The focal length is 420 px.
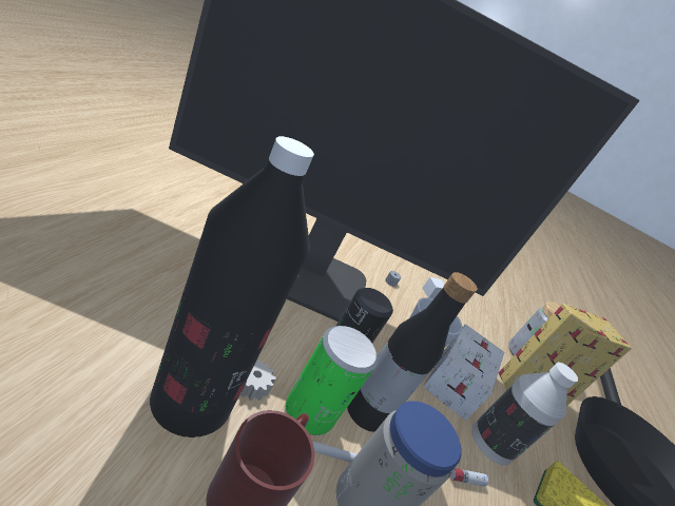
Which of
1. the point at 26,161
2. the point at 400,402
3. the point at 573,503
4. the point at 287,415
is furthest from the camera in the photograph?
the point at 26,161

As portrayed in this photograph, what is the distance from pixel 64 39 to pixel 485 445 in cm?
142.0

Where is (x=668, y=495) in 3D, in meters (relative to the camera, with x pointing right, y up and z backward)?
(0.532, -0.391, -0.673)

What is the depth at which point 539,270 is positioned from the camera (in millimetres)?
1309

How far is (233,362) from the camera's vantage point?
0.37m

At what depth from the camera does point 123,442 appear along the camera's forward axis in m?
0.40

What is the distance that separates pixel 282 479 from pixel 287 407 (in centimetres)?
9.4

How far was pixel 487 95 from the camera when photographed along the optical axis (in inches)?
22.15

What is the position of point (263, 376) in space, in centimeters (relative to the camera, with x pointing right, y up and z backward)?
(-8.9, -14.8, -50.0)

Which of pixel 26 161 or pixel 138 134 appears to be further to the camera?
pixel 138 134

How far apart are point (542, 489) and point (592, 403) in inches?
10.35

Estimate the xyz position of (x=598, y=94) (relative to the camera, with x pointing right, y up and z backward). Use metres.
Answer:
(0.340, 0.207, -0.546)

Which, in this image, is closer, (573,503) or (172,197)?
(573,503)

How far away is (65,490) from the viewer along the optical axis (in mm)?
347

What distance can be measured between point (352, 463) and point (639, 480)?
552 mm

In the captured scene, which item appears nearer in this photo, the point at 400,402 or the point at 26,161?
the point at 400,402

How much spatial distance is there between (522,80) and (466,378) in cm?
41.4

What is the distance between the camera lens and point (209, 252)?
12.74 inches

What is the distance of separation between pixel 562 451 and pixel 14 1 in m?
1.78

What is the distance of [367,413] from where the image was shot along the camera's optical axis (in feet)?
1.69

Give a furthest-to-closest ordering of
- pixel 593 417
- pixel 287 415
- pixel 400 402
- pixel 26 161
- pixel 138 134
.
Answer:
pixel 138 134 > pixel 593 417 > pixel 26 161 > pixel 400 402 > pixel 287 415

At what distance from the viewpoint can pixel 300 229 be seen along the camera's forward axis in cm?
32.9

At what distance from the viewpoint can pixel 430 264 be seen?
2.280ft
